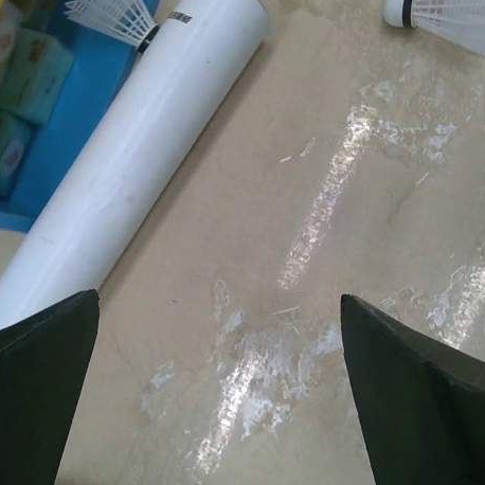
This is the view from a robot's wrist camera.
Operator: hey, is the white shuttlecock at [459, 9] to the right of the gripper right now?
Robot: Yes.
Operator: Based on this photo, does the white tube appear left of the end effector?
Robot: Yes.
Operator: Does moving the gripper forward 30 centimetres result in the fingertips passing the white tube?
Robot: Yes.
